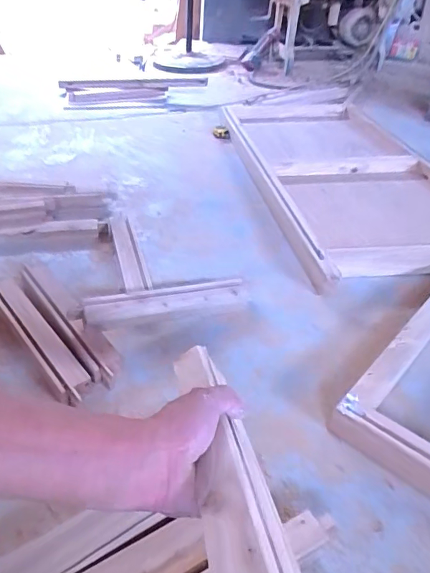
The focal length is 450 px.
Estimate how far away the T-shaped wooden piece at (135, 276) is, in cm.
102.7
